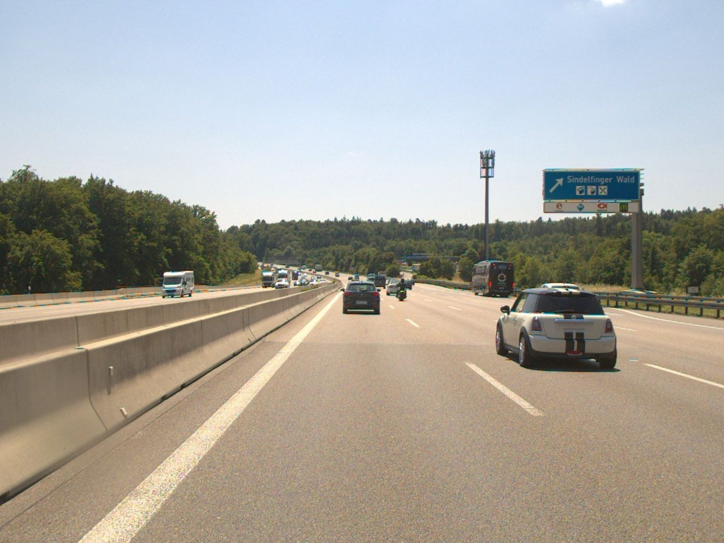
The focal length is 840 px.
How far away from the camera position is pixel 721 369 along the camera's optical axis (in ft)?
50.0

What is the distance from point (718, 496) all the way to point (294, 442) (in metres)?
3.82

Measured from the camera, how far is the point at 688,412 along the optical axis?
10.0 meters

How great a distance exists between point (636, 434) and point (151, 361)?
5.74m

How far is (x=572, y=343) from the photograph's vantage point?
44.5ft

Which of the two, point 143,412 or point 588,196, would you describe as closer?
point 143,412

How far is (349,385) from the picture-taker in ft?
40.5

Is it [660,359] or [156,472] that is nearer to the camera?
[156,472]

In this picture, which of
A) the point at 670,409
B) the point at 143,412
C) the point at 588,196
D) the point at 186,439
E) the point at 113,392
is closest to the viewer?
the point at 186,439

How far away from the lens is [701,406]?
10.5m

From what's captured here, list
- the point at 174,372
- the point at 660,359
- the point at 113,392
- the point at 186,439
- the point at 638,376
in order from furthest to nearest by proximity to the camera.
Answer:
1. the point at 660,359
2. the point at 638,376
3. the point at 174,372
4. the point at 113,392
5. the point at 186,439

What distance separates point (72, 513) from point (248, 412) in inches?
172

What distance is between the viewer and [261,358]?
53.9ft

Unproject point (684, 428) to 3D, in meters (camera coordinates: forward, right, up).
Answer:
(8.98, 3.49, -1.61)

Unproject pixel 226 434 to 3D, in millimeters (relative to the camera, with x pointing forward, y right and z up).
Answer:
(8505, -1377, -1578)

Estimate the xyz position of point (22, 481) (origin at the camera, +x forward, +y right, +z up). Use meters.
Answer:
(5.95, -2.40, -1.41)

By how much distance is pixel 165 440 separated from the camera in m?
8.13

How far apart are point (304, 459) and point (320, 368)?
733 centimetres

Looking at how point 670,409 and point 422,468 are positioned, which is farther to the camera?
point 670,409

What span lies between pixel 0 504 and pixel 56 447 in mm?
1158

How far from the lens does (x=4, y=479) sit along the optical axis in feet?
18.7

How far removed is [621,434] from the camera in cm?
859

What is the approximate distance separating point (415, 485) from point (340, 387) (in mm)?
5776
